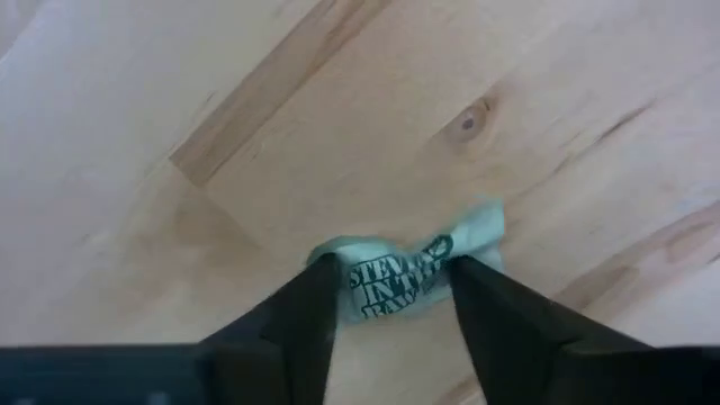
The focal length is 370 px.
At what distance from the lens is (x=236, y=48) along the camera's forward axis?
0.348 ft

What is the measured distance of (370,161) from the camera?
0.118m

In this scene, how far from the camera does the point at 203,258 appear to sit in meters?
0.127

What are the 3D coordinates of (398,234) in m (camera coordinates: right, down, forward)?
(0.012, 0.010, 0.126)

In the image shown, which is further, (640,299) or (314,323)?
(640,299)

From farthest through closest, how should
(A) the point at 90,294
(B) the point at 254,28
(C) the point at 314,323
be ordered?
(A) the point at 90,294, (B) the point at 254,28, (C) the point at 314,323

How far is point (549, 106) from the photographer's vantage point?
0.114 metres

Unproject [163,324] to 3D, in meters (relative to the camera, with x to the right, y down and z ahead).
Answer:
(-0.075, 0.044, 0.136)

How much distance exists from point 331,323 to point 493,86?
84 millimetres

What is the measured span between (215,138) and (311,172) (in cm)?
3.2

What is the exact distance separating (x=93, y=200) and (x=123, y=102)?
3.5cm

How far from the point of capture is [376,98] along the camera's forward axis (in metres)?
0.112

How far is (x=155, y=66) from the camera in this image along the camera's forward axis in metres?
0.107

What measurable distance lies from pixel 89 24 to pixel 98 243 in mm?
70

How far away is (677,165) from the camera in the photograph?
0.121 metres

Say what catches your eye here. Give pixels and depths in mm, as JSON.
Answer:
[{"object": "green Stevia packet", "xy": [411, 273], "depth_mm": 107}]

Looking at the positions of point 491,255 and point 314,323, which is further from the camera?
point 491,255

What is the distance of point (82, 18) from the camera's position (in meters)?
0.103
